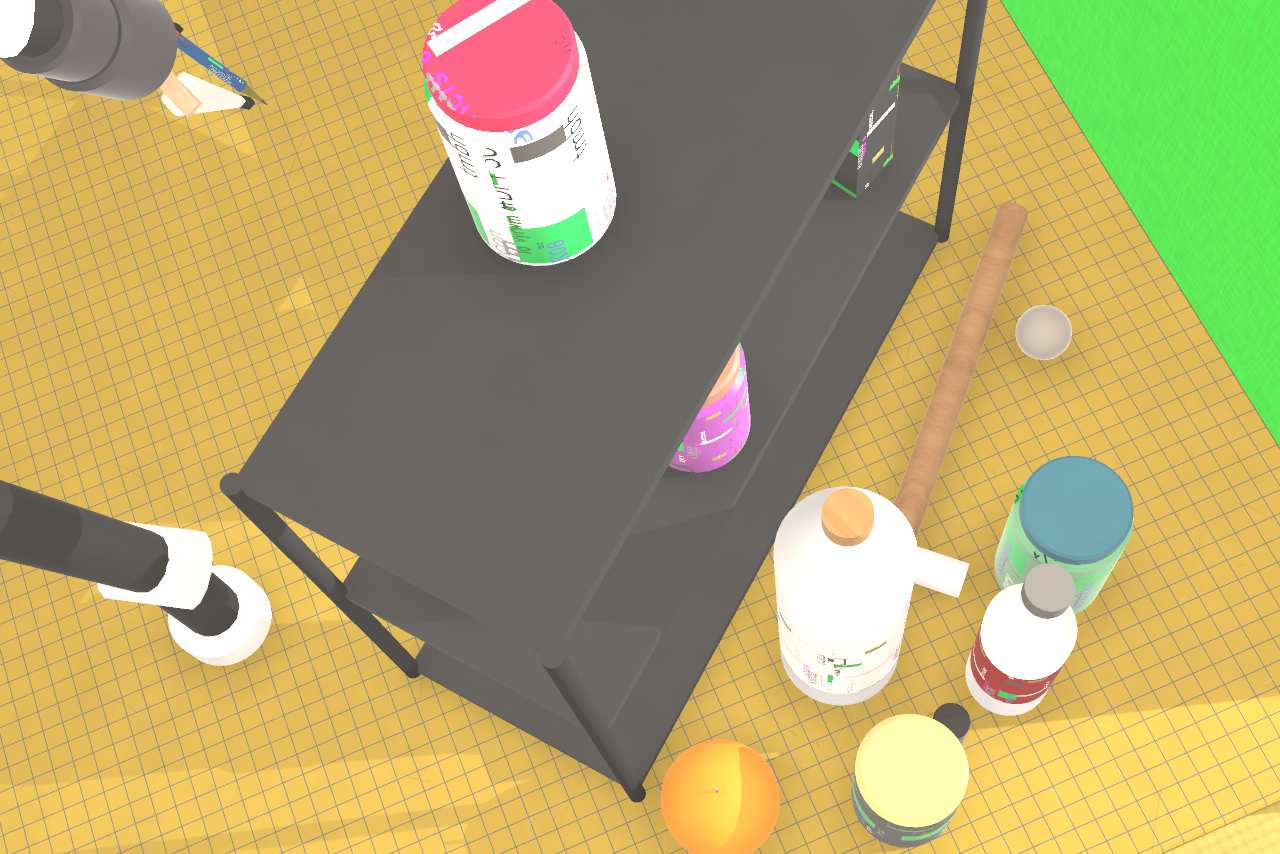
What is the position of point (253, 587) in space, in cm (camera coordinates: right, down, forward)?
(-29.5, 12.2, 123.7)

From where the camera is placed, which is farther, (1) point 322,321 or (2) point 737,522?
(1) point 322,321

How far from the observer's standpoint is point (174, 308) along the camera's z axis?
4.500 ft

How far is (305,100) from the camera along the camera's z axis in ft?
4.715

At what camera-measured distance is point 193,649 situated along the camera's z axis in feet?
4.007

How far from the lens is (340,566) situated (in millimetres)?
1271

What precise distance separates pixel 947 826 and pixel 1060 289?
0.436 meters

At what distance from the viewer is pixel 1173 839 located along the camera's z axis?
3.724 ft

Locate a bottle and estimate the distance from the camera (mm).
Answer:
(843,592), 961 mm

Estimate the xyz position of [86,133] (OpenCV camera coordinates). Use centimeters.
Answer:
(-49.3, -26.2, 144.7)

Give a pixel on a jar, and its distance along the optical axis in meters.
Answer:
[1067, 525], 1.075 meters

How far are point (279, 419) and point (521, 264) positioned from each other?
153 mm

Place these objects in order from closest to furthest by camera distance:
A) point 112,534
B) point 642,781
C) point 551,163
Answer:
point 551,163 → point 112,534 → point 642,781

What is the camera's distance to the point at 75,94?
1.464 meters

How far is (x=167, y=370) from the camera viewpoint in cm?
135.0

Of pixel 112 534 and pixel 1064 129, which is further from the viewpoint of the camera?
pixel 1064 129

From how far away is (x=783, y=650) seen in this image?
115.4 centimetres

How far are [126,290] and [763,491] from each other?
574 millimetres

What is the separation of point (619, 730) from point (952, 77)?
0.621 m
